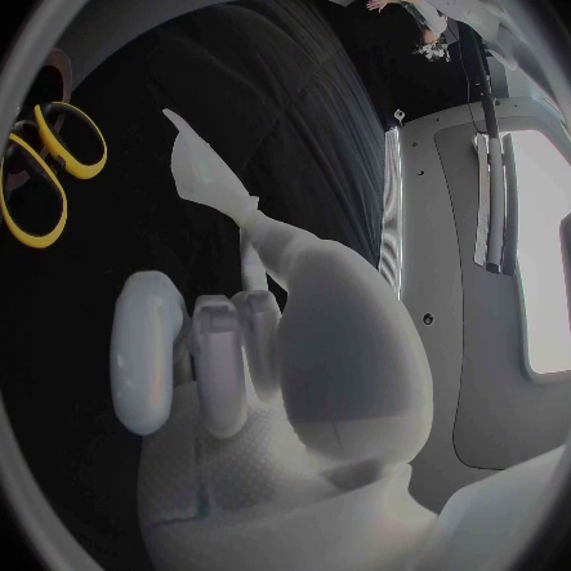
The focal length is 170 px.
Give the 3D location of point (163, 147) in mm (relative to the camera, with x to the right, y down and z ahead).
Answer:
(-376, -334, 384)

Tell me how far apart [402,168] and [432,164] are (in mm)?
410

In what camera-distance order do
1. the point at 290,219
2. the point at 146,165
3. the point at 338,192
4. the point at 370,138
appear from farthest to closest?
the point at 370,138
the point at 338,192
the point at 290,219
the point at 146,165

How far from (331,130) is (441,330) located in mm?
1430

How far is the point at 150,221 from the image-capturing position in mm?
386

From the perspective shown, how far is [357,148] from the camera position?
130.2cm

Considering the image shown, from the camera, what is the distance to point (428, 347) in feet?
3.300

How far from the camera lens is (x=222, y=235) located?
0.542 m

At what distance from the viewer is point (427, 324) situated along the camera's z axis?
3.501 feet

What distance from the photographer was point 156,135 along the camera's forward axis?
365 mm

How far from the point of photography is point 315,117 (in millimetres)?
890

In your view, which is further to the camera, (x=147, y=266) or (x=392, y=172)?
(x=392, y=172)

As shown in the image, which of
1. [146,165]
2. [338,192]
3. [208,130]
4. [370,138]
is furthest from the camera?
[370,138]

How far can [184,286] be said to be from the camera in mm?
467

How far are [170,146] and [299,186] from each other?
0.600 m

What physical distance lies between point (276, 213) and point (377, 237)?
1.272 m

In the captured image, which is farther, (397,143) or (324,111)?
(397,143)

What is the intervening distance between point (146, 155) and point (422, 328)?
1.748 meters

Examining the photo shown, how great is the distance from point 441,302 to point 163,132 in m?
1.798

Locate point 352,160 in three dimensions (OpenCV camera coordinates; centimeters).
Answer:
(55.3, -82.6, 122.2)

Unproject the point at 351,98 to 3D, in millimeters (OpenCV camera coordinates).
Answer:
(672, -1533, 1295)

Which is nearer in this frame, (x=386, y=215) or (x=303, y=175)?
(x=303, y=175)

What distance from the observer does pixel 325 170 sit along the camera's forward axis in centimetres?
96.1
